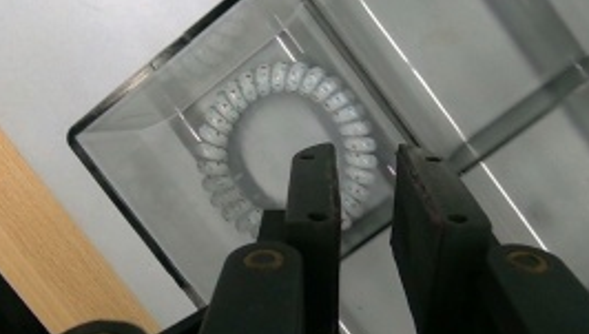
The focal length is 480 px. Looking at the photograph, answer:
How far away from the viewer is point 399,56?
5.35 inches

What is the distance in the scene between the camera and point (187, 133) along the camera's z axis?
0.15 metres

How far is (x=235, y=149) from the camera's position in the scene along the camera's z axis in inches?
5.73

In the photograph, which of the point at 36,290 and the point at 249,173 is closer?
the point at 249,173

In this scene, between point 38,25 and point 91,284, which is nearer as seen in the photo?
point 38,25

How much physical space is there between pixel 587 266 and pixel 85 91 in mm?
160

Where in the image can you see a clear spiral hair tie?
(238,140)

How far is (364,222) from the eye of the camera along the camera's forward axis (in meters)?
0.14

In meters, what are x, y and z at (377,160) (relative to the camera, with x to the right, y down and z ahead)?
(0.024, -0.002, 0.139)

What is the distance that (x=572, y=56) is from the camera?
0.13 m

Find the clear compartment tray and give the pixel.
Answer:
[133, 111]

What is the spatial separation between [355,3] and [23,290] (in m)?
0.16

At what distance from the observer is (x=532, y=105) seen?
0.13m

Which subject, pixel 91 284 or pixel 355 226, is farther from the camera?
pixel 91 284

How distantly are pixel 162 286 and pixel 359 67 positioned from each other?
9.2 centimetres

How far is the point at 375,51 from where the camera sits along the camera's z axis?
13.7 cm

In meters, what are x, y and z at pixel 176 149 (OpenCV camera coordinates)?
(-0.036, -0.005, 0.148)

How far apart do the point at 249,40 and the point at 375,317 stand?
3.63 inches

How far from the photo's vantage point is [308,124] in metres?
0.14
